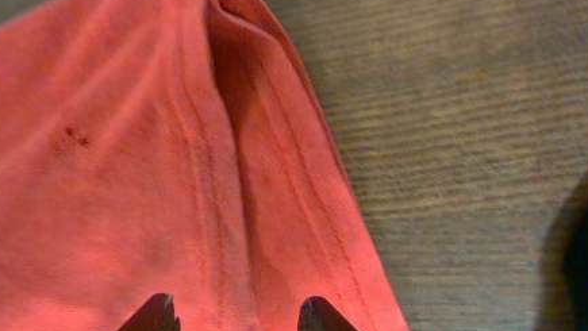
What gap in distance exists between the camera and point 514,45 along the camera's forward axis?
0.130m

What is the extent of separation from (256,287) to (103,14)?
0.352 feet

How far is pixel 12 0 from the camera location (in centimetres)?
16.0

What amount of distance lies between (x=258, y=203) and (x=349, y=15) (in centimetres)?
6.5

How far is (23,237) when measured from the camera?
0.493 ft

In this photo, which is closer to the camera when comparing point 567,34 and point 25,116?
point 567,34

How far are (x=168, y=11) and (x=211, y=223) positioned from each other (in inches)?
2.82

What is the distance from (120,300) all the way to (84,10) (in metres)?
0.105

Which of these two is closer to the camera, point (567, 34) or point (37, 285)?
point (567, 34)

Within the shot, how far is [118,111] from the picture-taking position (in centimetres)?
14.3

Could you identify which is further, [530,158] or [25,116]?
[25,116]

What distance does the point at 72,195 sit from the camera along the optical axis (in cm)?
14.8

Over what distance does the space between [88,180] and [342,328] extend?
0.108 m

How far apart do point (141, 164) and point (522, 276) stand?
0.117 meters

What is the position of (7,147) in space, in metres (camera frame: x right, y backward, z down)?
(-0.110, -0.154, -0.007)

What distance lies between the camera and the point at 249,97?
0.139m

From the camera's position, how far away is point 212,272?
0.448ft

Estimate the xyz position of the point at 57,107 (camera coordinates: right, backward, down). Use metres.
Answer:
(-0.087, -0.150, -0.021)

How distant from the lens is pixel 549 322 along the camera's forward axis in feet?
0.411

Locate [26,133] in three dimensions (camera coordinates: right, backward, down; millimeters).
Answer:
(-101, -153, -12)

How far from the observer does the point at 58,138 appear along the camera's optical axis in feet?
0.486
